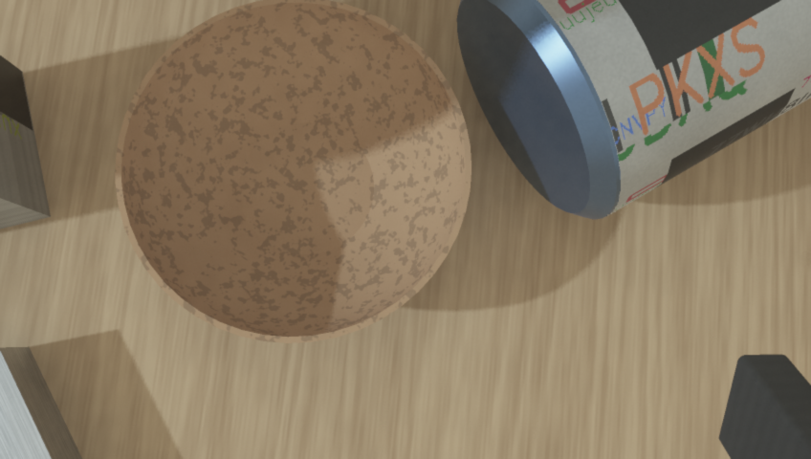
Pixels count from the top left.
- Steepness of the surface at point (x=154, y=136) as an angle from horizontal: 60°
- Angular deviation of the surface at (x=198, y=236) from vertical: 47°
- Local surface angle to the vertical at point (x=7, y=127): 0°
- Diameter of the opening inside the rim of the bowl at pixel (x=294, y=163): 3 inches
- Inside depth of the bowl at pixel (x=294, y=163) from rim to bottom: 1 inch
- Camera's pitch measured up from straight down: 9°
